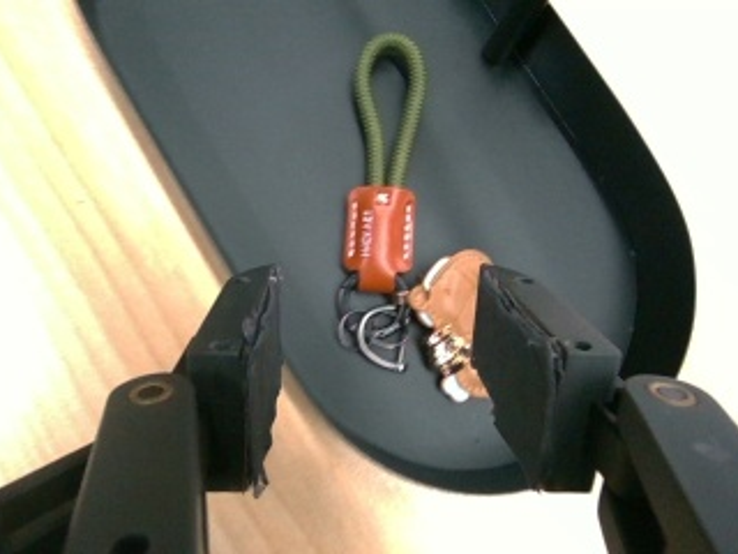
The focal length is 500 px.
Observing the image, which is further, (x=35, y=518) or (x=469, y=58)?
(x=469, y=58)

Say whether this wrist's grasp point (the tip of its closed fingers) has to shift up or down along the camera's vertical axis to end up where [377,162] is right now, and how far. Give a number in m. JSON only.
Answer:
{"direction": "up", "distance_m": 0.052}

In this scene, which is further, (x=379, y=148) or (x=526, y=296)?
(x=379, y=148)

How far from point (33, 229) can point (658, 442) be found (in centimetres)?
20.4

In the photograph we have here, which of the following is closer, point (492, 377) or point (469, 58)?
point (492, 377)

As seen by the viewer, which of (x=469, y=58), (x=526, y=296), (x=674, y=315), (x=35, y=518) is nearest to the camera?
(x=35, y=518)

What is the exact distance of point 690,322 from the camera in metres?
0.18

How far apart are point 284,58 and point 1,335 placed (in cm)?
15.3

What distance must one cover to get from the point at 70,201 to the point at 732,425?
0.20 meters

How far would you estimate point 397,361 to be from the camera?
0.19 m

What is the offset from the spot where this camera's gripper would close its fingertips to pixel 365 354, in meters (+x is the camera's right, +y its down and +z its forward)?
(-0.003, 0.023, 0.077)

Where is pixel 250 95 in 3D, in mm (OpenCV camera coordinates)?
(-49, -74, 201)

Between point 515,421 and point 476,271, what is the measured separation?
0.356 ft

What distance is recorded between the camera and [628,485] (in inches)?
2.66

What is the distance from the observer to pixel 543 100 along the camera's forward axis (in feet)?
0.72

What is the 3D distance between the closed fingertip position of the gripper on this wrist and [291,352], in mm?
85

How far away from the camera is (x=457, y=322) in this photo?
0.616ft

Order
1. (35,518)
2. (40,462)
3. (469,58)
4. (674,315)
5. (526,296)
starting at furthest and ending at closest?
(469,58)
(674,315)
(40,462)
(526,296)
(35,518)

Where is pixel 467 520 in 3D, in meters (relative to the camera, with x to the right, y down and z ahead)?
(0.037, 0.091, 0.191)

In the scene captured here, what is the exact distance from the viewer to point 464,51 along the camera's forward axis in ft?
0.71

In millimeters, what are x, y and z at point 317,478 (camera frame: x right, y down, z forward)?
(-19, 75, 184)

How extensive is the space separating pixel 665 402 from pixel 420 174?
0.15 m

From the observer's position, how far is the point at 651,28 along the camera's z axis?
0.23m

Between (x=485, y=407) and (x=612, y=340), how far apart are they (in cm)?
6.0

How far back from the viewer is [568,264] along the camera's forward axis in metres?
0.21

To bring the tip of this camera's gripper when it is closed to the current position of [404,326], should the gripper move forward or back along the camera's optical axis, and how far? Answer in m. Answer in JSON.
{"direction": "forward", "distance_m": 0.080}

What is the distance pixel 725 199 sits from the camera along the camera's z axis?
22.8cm
